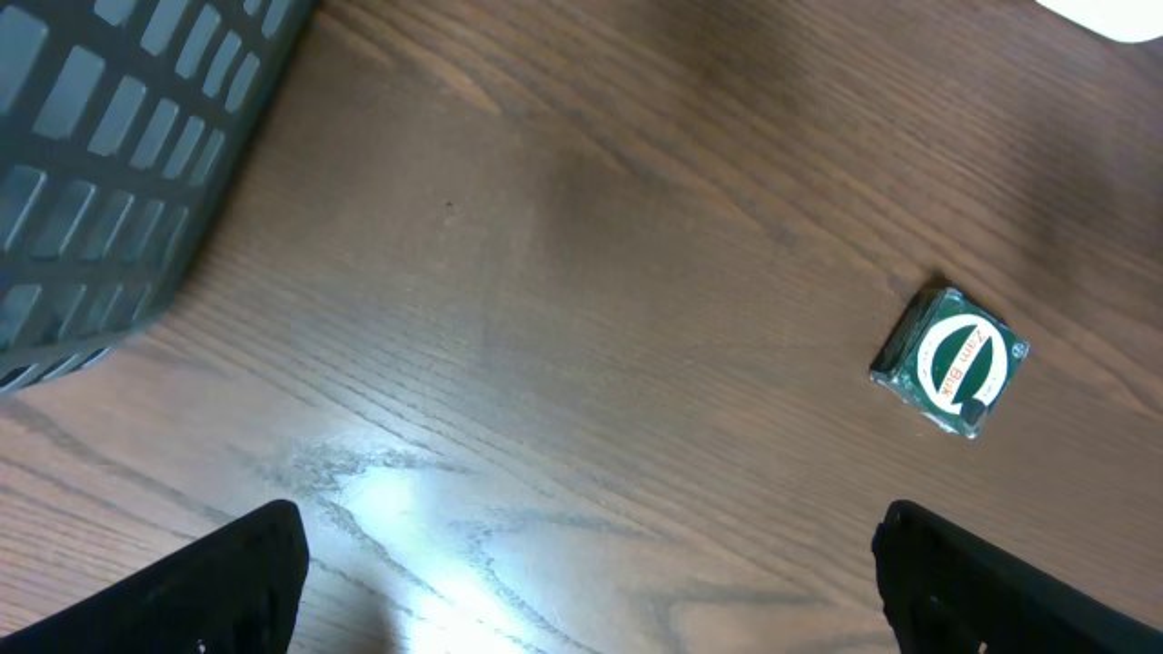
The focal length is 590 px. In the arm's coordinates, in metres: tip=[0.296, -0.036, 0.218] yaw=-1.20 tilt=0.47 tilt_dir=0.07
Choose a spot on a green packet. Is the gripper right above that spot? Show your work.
Green packet: pixel (947, 364)
Going straight down, the gripper lands at: (521, 385)
Gap right in the image ≈ 0.235 m
Gap up in the image ≈ 0.014 m
Image right, in the arm's axes = (cos(yaw), sin(yaw)) = (cos(-1.20), sin(-1.20)) = (0.362, -0.932)
Image up, in the arm's axes = (-sin(yaw), cos(yaw)) = (0.932, 0.362)
Move = gap right × image right + gap up × image up = 0.235 × (0.362, -0.932) + 0.014 × (0.932, 0.362) = (0.098, -0.214) m
Target = tip + move = (0.296, -0.036) + (0.098, -0.214) = (0.394, -0.250) m
Distance to move = √(0.098² + (-0.214)²) = 0.235 m
Lined up (within 0.02 m)? 0.235 ≥ 0.02, so no
